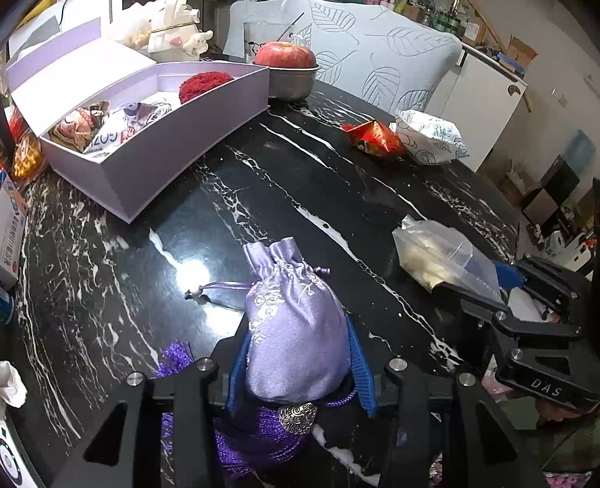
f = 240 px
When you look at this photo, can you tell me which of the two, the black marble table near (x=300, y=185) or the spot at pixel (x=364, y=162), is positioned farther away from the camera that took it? It's the spot at pixel (x=364, y=162).
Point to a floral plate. No floral plate in view, so I can't say.
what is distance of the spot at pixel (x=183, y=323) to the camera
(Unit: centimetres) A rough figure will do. Depth: 12 cm.
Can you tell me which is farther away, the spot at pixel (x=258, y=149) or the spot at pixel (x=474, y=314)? The spot at pixel (x=258, y=149) sits farther back.
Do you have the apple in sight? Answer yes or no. Yes
